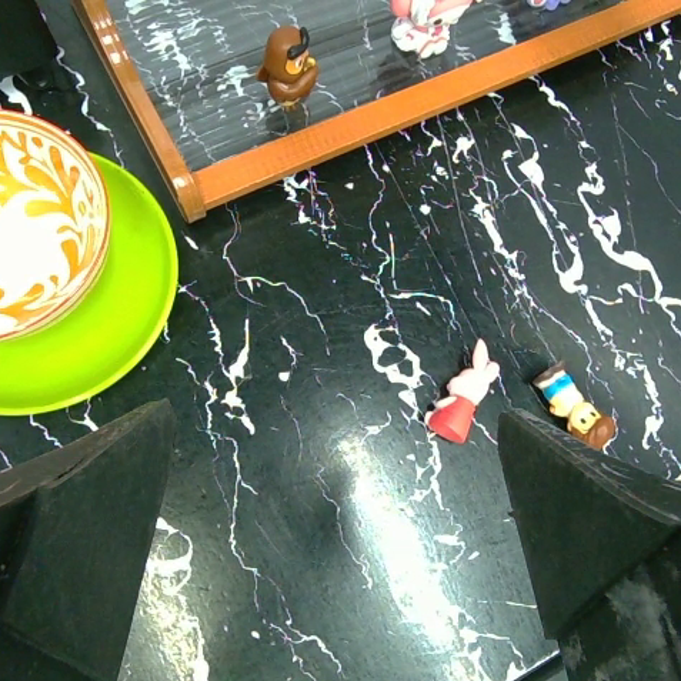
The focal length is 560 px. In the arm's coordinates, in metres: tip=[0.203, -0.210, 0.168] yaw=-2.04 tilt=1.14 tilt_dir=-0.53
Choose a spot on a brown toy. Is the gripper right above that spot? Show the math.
Brown toy: at (289, 70)
Where the gripper would land: (304, 460)
Gap right in the picture ≈ -0.017 m
Gap up in the picture ≈ 0.200 m
Picture right, in the arm's axes = (cos(yaw), sin(yaw)) = (cos(-2.04), sin(-2.04)) = (-0.452, -0.892)
Picture up, in the arm's axes = (-sin(yaw), cos(yaw)) = (0.892, -0.452)
Move = gap right × picture right + gap up × picture up = -0.017 × (-0.452, -0.892) + 0.200 × (0.892, -0.452) = (0.186, -0.075) m
Goal = tip + move = (0.203, -0.210) + (0.186, -0.075) = (0.389, -0.285) m
Length of the move = √(0.186² + (-0.075)²) = 0.201 m
Lined up (within 0.02 m)? 0.201 ≥ 0.02, so no
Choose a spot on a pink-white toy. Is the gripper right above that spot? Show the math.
Pink-white toy: at (450, 420)
Where the gripper would land: (304, 460)
Gap right in the picture ≈ 0.075 m
Gap up in the picture ≈ 0.020 m
Picture right, in the arm's axes = (cos(yaw), sin(yaw)) = (cos(-2.04), sin(-2.04)) = (-0.452, -0.892)
Picture up, in the arm's axes = (-sin(yaw), cos(yaw)) = (0.892, -0.452)
Move = gap right × picture right + gap up × picture up = 0.075 × (-0.452, -0.892) + 0.020 × (0.892, -0.452) = (-0.016, -0.076) m
Goal = tip + move = (0.203, -0.210) + (-0.016, -0.076) = (0.187, -0.286) m
Length of the move = √((-0.016)² + (-0.076)²) = 0.078 m
Lined up (within 0.02 m)? 0.078 ≥ 0.02, so no
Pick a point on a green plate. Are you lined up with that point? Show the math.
Green plate: at (47, 370)
Where the gripper would land: (304, 460)
Gap right in the picture ≈ -0.136 m
Gap up in the picture ≈ 0.043 m
Picture right, in the arm's axes = (cos(yaw), sin(yaw)) = (cos(-2.04), sin(-2.04)) = (-0.452, -0.892)
Picture up, in the arm's axes = (-sin(yaw), cos(yaw)) = (0.892, -0.452)
Move = gap right × picture right + gap up × picture up = -0.136 × (-0.452, -0.892) + 0.043 × (0.892, -0.452) = (0.100, 0.102) m
Goal = tip + move = (0.203, -0.210) + (0.100, 0.102) = (0.303, -0.108) m
Length of the move = √(0.100² + 0.102²) = 0.143 m
Lined up (within 0.02 m)? 0.143 ≥ 0.02, so no
